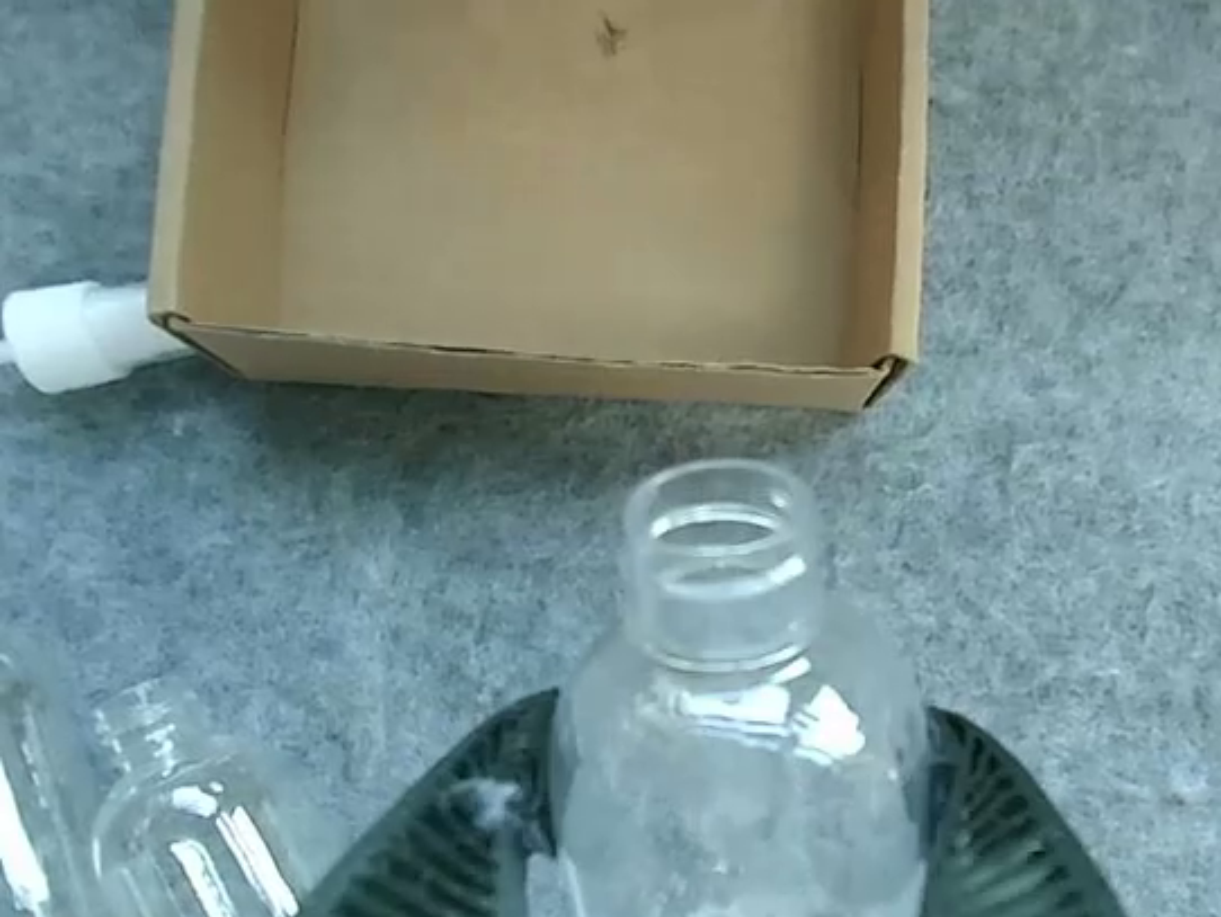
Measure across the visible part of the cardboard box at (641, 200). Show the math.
True size ~ 15.3 cm
Endpoints: (159, 194), (923, 205)
Size in the image = sqrt((923 - 159)**2 + (205 - 194)**2) = 764 px
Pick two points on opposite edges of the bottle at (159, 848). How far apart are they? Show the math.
True size ~ 4.1 cm
Endpoints: (97, 874), (272, 803)
Size in the image = sqrt((272 - 97)**2 + (874 - 803)**2) = 189 px
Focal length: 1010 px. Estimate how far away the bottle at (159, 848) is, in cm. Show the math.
Depth = focal length * true size / size in the image = 1010 * 4.1 / 189 = 21.9 cm
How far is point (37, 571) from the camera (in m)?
0.233
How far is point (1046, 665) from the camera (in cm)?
24.1
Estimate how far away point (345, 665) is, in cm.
23.3
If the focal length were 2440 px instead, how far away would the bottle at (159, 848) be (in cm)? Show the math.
Depth = focal length * true size / size in the image = 2440 * 4.1 / 189 = 52.9 cm
